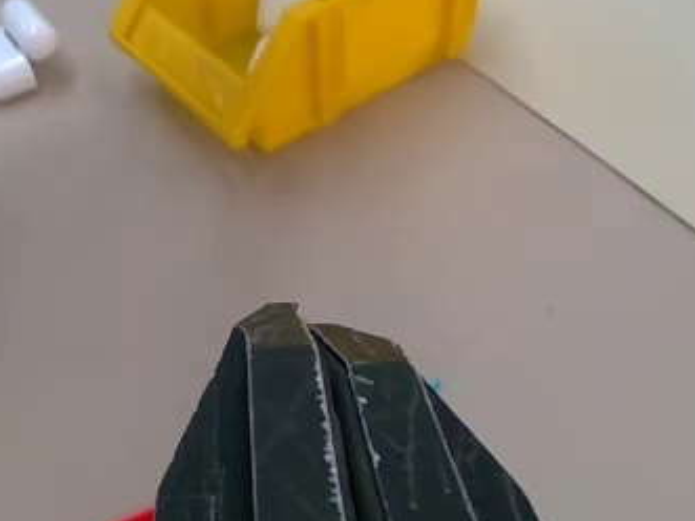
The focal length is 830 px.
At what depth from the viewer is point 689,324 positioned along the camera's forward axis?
0.344 meters

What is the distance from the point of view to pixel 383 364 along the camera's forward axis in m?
0.077

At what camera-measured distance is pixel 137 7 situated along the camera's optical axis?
412 millimetres

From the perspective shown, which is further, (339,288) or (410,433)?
(339,288)

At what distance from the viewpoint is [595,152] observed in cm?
41.1

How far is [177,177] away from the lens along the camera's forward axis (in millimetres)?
391

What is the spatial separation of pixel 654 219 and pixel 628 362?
0.082 m

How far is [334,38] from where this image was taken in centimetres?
37.7

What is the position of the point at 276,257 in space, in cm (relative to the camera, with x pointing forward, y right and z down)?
(35.9, -3.1, -0.1)

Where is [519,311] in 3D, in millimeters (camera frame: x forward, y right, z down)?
(346, 69, 21)

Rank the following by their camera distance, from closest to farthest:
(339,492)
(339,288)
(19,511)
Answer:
(339,492)
(19,511)
(339,288)

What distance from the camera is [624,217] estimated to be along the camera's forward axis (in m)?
0.384

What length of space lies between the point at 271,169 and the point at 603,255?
152 mm

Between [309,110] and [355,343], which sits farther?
[309,110]

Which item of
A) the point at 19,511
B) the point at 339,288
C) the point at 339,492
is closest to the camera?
the point at 339,492

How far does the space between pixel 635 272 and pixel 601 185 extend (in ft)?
0.171

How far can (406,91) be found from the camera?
43.8cm

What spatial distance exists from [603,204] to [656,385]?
96 millimetres

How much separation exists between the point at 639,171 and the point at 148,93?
9.68 inches

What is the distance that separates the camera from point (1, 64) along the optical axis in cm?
41.9

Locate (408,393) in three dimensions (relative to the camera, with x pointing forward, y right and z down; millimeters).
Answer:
(74, 5, 12)

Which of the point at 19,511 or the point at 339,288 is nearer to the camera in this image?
the point at 19,511

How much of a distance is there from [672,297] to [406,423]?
1.018ft
